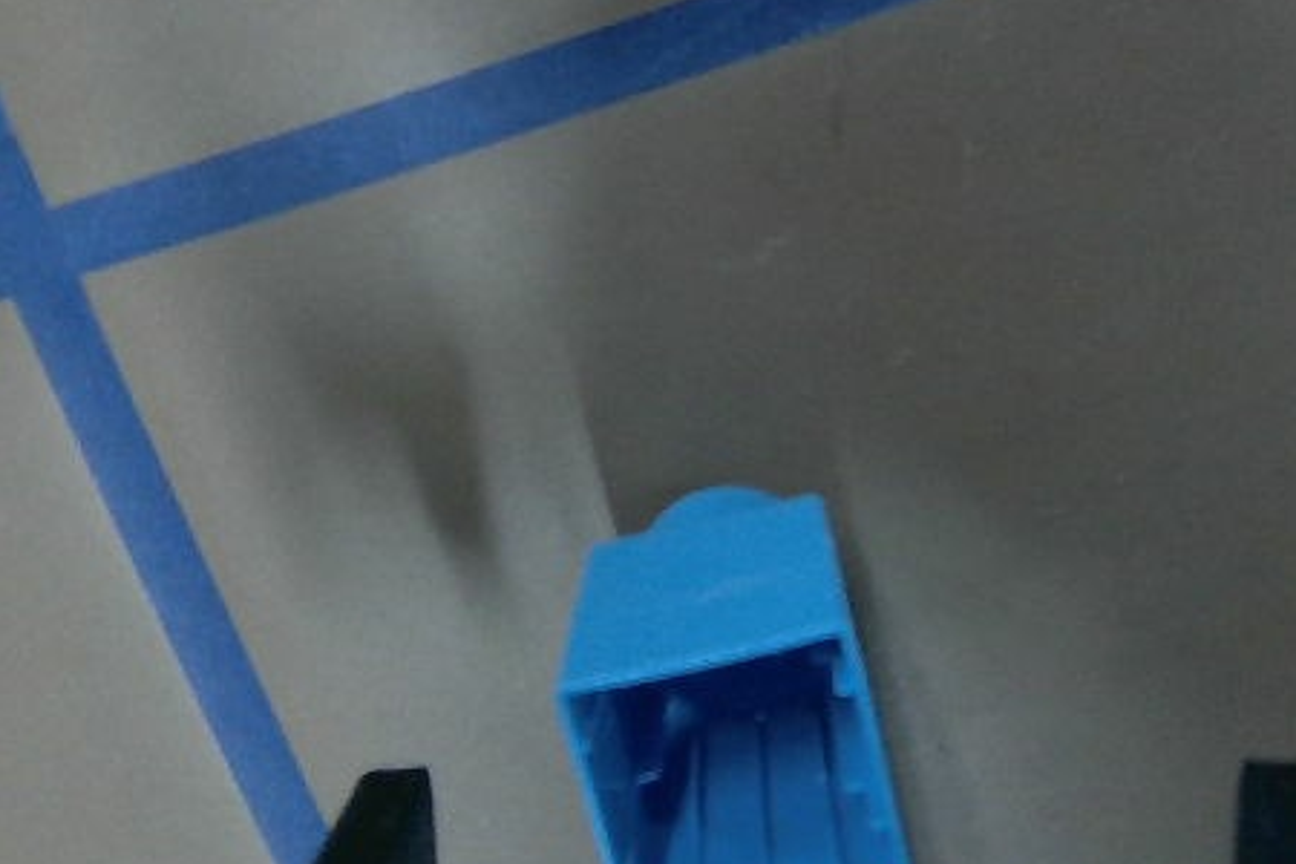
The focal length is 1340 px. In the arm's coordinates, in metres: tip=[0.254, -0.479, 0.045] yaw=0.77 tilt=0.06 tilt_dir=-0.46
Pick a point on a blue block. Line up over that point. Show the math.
Blue block: pixel (715, 698)
Where the gripper would land: (842, 786)
Error right in the image ≈ -0.016 m
Error up in the image ≈ 0.003 m
Image right, in the arm's axes = (cos(yaw), sin(yaw)) = (cos(0.77), sin(0.77)) = (0.718, 0.696)
Image up, in the arm's axes = (-sin(yaw), cos(yaw)) = (-0.696, 0.718)
Move = error right × image right + error up × image up = -0.016 × (0.718, 0.696) + 0.003 × (-0.696, 0.718) = (-0.014, -0.009) m
Target = tip + move = (0.254, -0.479) + (-0.014, -0.009) = (0.240, -0.488) m
Distance to move = √((-0.014)² + (-0.009)²) = 0.017 m
Lined up before the move (within 0.02 m)? 0.017 < 0.02, so yes
